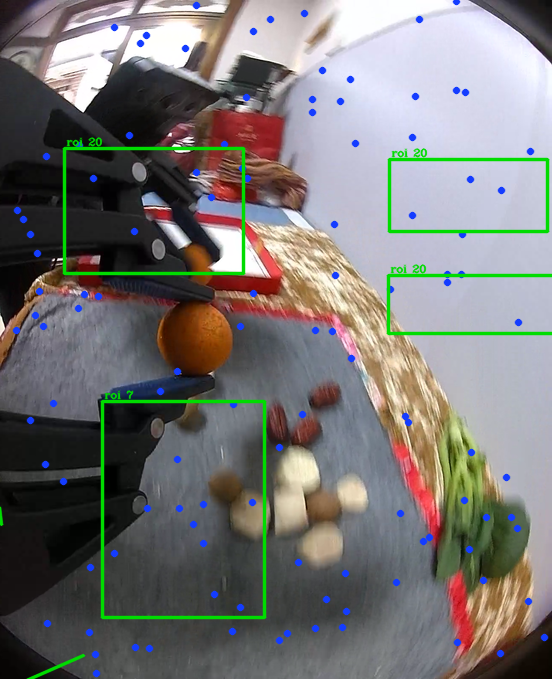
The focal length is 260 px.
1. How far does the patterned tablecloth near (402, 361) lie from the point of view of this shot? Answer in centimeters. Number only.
29.6
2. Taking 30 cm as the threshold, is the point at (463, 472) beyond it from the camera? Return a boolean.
False
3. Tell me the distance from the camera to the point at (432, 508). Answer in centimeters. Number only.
14.3
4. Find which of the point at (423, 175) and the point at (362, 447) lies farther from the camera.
point at (423, 175)
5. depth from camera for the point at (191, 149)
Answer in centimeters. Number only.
82.9
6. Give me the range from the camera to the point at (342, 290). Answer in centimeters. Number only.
39.5
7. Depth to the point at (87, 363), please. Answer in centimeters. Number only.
17.7
